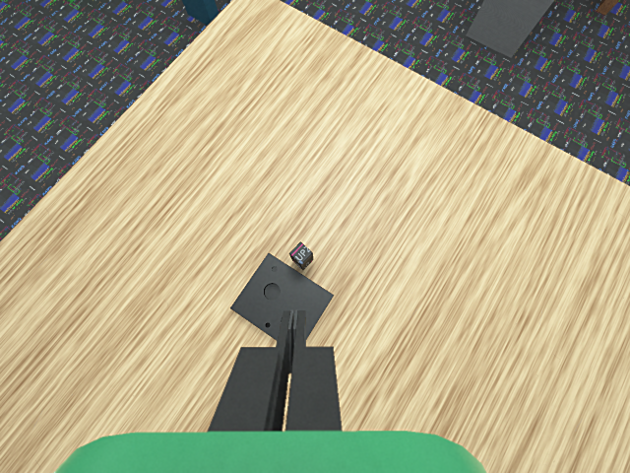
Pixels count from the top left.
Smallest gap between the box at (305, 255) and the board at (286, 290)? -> 0.5 cm.
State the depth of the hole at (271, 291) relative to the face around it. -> 0.8 cm.
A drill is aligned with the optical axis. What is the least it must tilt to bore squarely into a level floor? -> 15 degrees.
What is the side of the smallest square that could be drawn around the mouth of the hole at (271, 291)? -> 2.2 cm.
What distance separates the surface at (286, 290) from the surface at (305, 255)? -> 6.0 cm.
